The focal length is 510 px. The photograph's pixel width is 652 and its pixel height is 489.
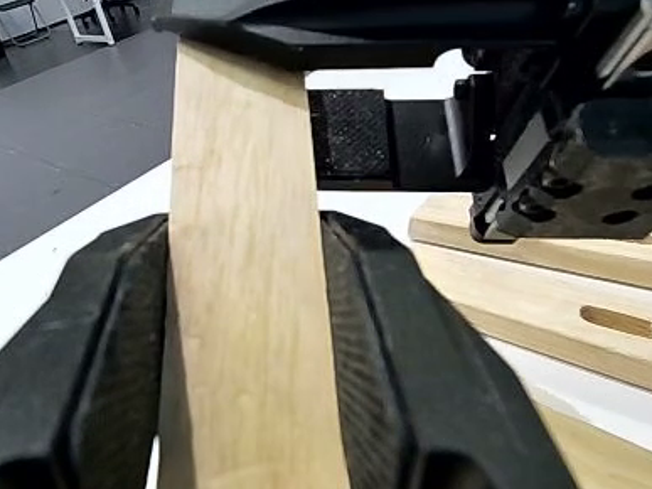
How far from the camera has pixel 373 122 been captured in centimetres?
15.9

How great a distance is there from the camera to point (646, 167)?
111 mm

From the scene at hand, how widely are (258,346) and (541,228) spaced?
0.301 ft

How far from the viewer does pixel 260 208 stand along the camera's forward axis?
96 millimetres

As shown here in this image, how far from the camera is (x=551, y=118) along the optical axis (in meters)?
0.117

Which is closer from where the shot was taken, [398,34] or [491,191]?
[398,34]

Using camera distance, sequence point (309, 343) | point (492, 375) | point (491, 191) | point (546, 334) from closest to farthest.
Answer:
point (492, 375)
point (309, 343)
point (491, 191)
point (546, 334)

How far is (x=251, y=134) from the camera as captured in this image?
100mm

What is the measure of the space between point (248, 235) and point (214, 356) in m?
0.023

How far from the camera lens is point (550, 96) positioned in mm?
119

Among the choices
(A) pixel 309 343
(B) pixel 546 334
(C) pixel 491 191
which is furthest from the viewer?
(B) pixel 546 334

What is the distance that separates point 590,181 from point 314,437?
0.082 metres

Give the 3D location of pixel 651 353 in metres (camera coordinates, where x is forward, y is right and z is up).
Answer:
(0.258, 0.150, -0.050)

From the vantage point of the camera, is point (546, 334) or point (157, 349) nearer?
point (157, 349)

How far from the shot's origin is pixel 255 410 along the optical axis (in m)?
0.082

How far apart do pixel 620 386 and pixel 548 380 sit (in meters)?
0.029

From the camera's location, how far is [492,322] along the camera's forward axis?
290 millimetres

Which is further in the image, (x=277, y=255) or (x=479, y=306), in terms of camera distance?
(x=479, y=306)

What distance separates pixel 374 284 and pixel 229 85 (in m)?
0.057

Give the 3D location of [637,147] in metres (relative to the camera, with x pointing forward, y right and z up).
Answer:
(0.108, 0.062, 0.020)

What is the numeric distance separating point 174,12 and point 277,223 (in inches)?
2.08

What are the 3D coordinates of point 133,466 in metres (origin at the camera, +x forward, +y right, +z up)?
(0.068, -0.026, -0.030)

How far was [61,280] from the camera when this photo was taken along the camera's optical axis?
70mm
